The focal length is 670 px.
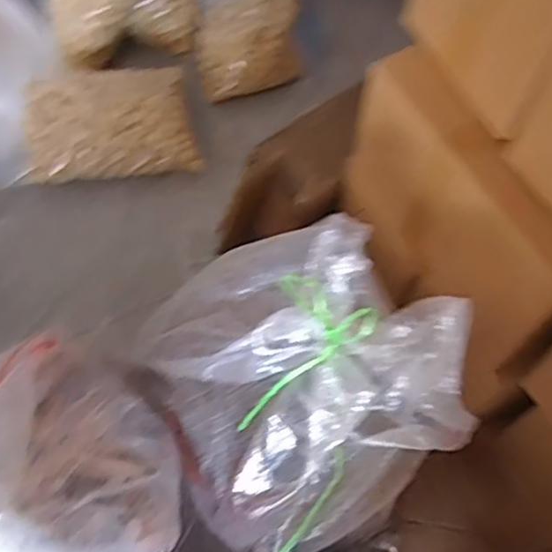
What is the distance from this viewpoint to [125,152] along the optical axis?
4.819 ft

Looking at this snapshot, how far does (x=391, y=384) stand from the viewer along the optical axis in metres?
0.689

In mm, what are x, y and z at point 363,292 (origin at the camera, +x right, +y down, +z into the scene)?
(96, 18, 740)

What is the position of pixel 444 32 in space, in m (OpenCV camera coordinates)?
(0.186, -0.268, 0.752)

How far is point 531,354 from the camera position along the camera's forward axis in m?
0.816

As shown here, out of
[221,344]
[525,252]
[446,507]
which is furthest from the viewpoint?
[446,507]

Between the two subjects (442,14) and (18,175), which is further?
(18,175)

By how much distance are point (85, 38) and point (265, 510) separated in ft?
3.846

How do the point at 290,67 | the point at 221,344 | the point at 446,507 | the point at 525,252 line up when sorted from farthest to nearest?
the point at 290,67 > the point at 446,507 > the point at 221,344 > the point at 525,252

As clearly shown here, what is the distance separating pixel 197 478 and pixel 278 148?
51.2 centimetres

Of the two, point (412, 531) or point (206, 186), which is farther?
point (206, 186)

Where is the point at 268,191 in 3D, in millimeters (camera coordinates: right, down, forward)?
(-12, -139, 1117)

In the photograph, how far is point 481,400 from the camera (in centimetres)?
91.2

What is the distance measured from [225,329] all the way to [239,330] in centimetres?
2.0

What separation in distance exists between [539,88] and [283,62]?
3.284ft

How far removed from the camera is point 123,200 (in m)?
1.502

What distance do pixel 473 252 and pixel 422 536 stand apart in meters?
0.653

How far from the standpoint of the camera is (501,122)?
2.428 feet

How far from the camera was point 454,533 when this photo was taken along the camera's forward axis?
118.1cm

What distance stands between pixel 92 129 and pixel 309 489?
38.53 inches

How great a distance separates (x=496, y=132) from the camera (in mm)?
748

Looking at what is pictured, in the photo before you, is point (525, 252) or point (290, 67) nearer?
point (525, 252)

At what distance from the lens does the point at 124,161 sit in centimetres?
147.4
